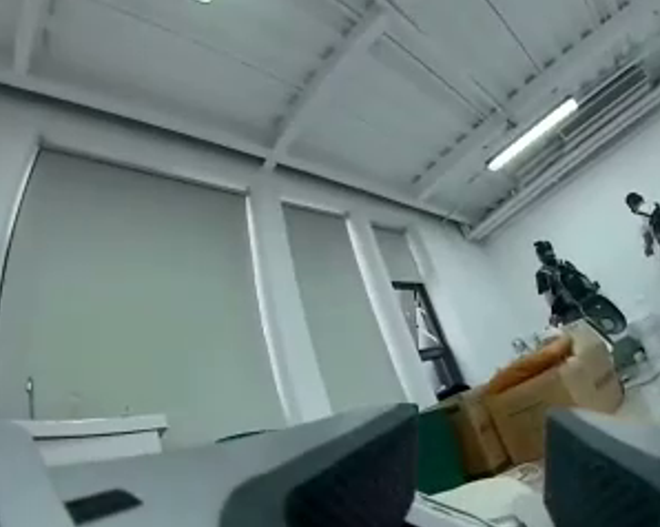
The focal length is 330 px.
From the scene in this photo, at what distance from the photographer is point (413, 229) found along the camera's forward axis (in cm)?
380.9

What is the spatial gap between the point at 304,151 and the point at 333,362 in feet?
5.94

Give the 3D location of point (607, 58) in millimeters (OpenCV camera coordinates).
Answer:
(2660, -2229, 2279)

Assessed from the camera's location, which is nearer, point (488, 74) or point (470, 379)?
point (488, 74)

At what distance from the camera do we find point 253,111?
8.629 feet

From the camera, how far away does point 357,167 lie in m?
3.35

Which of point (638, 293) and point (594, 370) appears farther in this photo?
point (638, 293)

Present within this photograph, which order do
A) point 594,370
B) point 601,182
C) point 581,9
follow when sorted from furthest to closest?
point 601,182 > point 581,9 > point 594,370

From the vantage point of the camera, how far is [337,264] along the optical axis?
3032 mm

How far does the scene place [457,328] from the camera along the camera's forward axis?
3.17 meters

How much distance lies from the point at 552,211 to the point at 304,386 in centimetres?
367.3

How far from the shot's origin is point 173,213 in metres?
2.45

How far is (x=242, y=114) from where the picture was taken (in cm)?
263.2

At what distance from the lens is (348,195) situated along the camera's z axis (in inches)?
135.71

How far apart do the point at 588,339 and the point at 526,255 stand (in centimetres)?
252.3

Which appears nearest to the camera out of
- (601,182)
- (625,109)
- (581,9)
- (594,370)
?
(594,370)

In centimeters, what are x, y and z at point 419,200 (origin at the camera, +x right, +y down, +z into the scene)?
(97.4, -71.7, 368.2)

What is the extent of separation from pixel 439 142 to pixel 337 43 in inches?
60.30

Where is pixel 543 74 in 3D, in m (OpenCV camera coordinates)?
(1.874, -1.867, 2.452)

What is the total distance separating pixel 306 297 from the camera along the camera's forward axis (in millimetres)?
2655

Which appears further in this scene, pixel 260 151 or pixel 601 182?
pixel 601 182

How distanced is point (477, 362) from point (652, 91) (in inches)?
146.72

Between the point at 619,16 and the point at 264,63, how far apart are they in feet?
10.19
